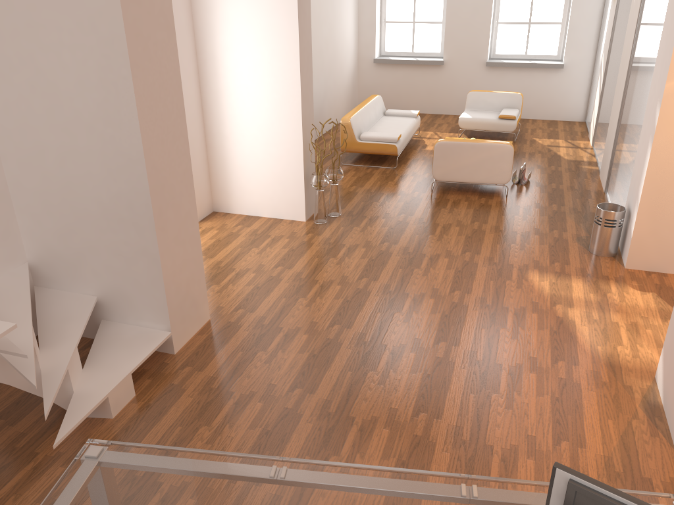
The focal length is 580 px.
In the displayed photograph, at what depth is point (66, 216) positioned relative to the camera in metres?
3.88

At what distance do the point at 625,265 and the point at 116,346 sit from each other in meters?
4.29

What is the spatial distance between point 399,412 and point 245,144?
3.65 metres

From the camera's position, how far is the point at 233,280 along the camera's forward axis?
511 cm

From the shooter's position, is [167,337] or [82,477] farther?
[167,337]

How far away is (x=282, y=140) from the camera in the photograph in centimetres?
603

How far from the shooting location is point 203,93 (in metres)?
6.09

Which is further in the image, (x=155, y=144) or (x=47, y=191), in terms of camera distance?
(x=47, y=191)

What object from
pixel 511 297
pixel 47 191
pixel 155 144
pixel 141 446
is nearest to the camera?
pixel 141 446

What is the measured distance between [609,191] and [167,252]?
5.28m

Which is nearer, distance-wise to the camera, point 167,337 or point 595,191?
point 167,337

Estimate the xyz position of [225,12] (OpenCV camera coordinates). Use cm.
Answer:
(-108, -233, 566)

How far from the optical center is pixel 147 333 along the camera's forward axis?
4.01m

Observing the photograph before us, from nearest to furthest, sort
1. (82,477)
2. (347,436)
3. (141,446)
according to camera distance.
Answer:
(82,477) → (141,446) → (347,436)

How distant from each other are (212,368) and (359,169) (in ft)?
15.3

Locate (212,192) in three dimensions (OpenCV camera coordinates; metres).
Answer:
(-1.39, -0.67, 6.55)

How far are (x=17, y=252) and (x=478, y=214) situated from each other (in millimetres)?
4508

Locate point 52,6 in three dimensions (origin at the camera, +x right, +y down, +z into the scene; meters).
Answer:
(-1.59, -1.38, 3.27)

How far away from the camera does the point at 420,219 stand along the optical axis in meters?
6.36

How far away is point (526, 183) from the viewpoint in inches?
292

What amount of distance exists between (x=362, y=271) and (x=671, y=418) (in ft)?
8.66

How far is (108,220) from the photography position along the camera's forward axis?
12.4 feet

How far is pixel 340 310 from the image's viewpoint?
4.63m
